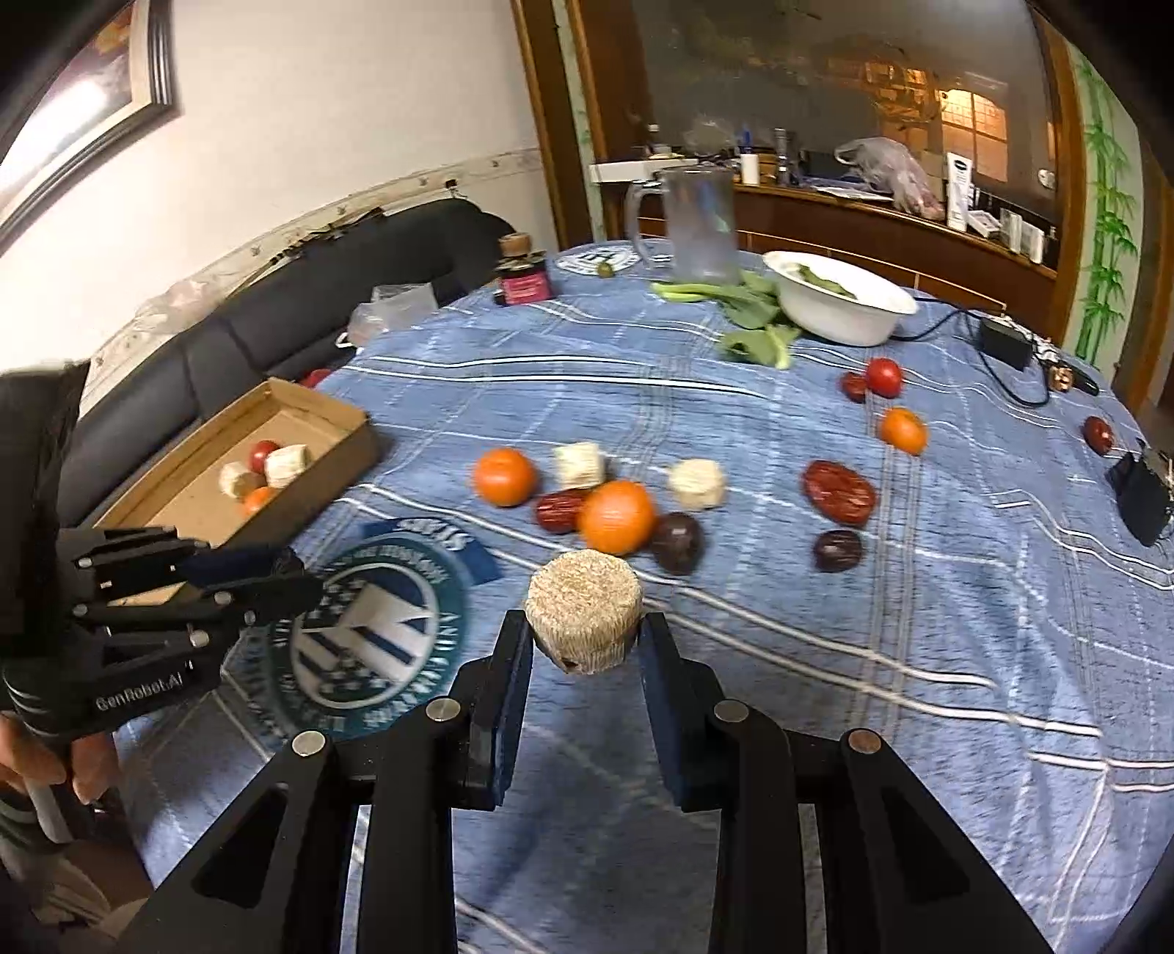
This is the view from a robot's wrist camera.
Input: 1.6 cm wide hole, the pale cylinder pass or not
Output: no
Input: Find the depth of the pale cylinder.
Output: around 10.8 cm
